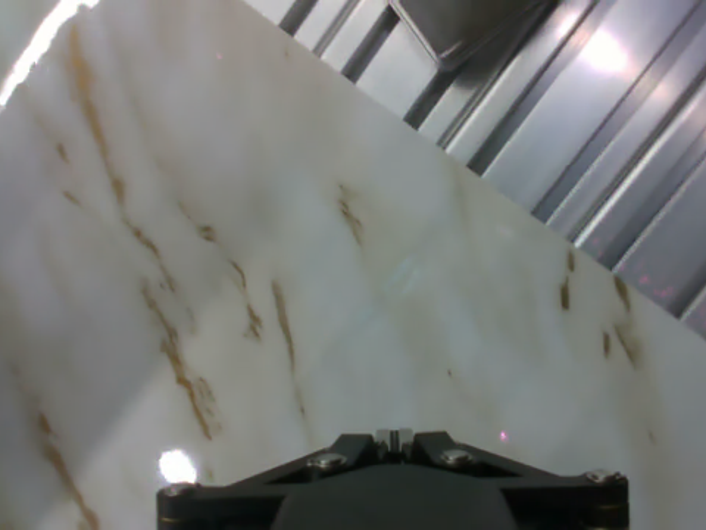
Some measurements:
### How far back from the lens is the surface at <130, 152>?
360 mm.

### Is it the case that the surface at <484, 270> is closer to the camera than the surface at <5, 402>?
Yes.

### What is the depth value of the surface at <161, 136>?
356 mm.

